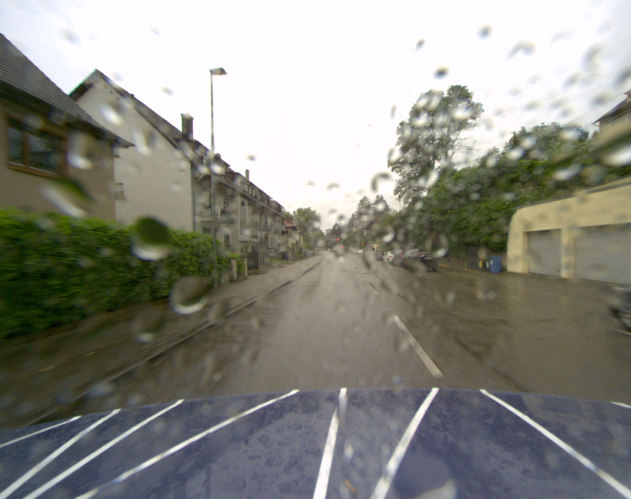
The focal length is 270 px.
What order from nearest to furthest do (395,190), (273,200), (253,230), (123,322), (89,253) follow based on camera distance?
(89,253), (123,322), (253,230), (395,190), (273,200)

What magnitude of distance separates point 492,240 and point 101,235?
710 inches

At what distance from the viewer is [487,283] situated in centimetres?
1230

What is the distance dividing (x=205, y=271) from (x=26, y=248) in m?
5.34

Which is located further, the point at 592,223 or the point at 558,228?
the point at 558,228

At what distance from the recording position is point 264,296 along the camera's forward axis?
33.0 ft

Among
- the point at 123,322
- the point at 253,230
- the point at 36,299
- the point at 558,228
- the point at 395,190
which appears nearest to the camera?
the point at 36,299

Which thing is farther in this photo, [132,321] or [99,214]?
[99,214]

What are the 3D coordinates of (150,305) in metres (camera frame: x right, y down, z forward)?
(-4.48, 1.55, 8.05)

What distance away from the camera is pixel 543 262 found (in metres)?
12.8

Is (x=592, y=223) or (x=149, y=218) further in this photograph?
(x=149, y=218)

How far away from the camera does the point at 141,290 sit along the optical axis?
734 cm

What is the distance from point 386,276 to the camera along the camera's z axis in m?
14.7

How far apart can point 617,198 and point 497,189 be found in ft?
28.1

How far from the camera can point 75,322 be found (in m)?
5.76

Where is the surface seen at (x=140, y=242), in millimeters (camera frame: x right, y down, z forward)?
(-4391, -167, 7486)

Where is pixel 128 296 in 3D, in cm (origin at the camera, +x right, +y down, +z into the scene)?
(-434, 112, 695)

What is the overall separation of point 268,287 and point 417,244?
24.8 meters

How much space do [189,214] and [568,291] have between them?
20372mm

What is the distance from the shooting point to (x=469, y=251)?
2050 cm

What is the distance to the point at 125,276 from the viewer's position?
22.7 ft

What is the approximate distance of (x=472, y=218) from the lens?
17.6m

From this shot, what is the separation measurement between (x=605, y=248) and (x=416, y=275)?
846cm
